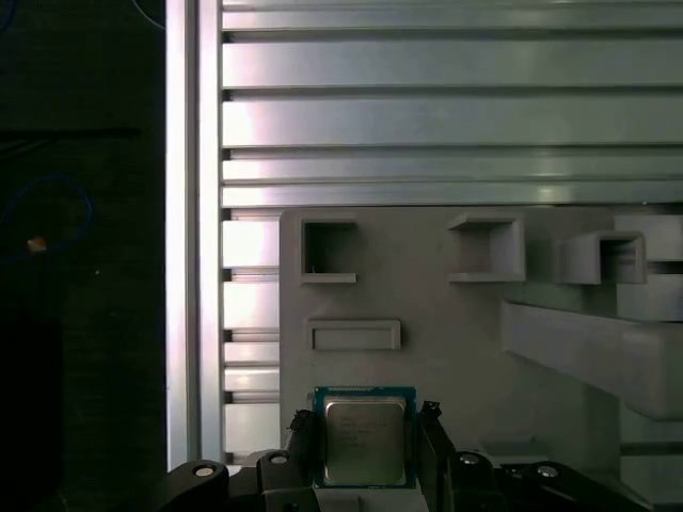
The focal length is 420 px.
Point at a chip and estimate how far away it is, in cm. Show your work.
Pixel: (368, 421)
Opposite edges: (364, 388), (364, 486)
Apparent size = 486 - 388 = 98 px
Physical size ≈ 3.5 cm
Depth = focal length * physical size / apparent size = 420 * 3.5 / 98 = 15.0 cm
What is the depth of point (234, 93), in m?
0.285
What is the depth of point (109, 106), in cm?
114.6
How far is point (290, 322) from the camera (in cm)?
27.0
